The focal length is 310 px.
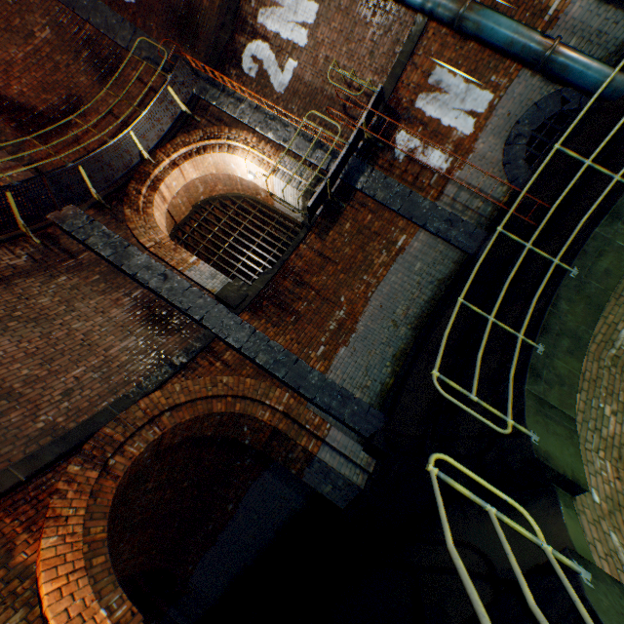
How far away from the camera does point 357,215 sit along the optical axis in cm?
866

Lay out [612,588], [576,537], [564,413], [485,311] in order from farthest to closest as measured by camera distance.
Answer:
[485,311] > [564,413] > [576,537] > [612,588]

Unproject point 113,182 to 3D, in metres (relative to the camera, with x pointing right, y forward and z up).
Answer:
(-5.46, 8.59, 3.56)

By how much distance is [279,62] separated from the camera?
8734mm

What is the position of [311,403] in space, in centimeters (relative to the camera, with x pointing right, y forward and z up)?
(-1, 675, -197)

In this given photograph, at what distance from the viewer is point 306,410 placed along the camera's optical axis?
6.53 meters

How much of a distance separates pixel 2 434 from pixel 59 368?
1354 millimetres

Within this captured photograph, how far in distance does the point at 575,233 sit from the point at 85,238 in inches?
387

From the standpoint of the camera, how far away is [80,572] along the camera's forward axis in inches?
135

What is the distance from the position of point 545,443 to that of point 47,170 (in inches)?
476

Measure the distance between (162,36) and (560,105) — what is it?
1079cm

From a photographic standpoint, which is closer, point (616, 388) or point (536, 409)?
point (536, 409)

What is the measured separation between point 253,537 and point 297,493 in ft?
9.87

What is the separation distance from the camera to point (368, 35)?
7895 millimetres

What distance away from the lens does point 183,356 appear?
6.45 metres

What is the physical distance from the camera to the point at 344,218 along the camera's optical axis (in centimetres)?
869

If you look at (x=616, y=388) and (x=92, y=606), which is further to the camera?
(x=616, y=388)

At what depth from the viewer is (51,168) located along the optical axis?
8422 millimetres

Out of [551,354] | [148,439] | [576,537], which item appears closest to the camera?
[576,537]

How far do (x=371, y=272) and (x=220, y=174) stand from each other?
6.61m

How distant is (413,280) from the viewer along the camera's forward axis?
8359 millimetres

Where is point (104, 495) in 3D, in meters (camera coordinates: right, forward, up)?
(-2.85, 4.29, -2.53)

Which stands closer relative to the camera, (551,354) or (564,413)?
(564,413)
